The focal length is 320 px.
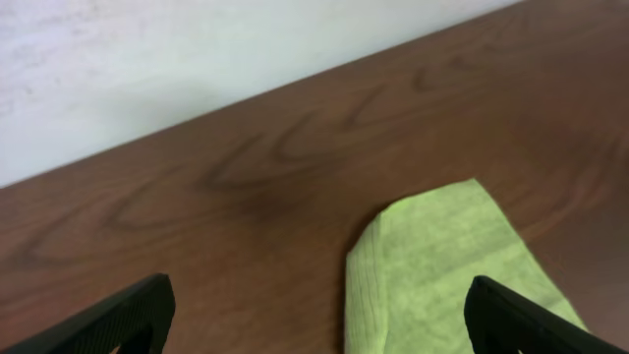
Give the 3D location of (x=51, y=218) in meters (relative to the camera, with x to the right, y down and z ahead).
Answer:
(-0.292, 0.045, 0.347)

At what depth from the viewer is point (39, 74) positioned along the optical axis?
32.5 cm

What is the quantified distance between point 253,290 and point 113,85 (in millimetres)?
284

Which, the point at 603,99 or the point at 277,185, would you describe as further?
the point at 603,99

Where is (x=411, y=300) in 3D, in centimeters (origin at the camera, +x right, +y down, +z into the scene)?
(9.4, 12.3, 31.9)

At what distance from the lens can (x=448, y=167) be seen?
1.324ft

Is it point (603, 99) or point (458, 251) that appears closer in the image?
point (458, 251)

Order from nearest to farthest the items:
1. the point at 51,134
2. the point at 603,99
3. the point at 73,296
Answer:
the point at 73,296 → the point at 51,134 → the point at 603,99

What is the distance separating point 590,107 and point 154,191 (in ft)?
2.010

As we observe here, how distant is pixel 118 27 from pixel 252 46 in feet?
0.496

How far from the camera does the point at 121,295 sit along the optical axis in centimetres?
7.5

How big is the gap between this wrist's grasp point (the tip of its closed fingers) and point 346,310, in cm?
24.0

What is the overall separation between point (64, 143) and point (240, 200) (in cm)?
23.4

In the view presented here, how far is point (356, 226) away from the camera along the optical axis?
359mm

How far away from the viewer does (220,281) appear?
32.3 centimetres

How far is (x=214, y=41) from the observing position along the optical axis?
1.271ft

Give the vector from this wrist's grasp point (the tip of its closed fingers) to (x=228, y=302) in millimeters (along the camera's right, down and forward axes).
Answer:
(-87, 89, 218)

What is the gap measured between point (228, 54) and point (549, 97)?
0.469 m

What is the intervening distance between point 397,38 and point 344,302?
0.434 m

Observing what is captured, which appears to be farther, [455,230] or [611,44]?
[611,44]

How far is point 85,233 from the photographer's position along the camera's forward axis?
0.341 meters

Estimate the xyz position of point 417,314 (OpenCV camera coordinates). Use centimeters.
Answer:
(9.8, 13.4, 31.3)

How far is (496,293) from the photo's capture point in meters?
0.080

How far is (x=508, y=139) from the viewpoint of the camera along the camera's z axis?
0.431m

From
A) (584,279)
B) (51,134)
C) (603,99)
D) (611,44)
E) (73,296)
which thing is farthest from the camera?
(611,44)

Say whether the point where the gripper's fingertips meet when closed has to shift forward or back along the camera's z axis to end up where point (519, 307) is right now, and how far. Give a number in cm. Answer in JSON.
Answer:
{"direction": "back", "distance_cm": 2.3}

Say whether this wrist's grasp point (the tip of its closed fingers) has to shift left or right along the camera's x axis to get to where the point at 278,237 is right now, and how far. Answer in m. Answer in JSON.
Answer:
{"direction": "left", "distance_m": 0.041}
